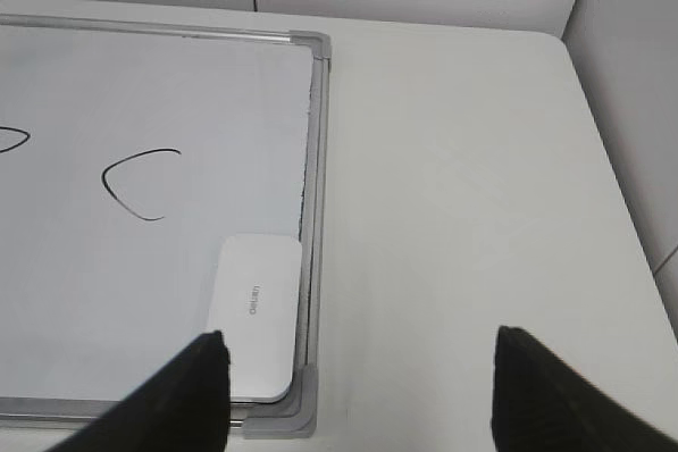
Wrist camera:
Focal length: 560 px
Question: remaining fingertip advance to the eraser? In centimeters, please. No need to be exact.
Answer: approximately 24 centimetres

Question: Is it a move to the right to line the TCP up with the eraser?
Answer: no

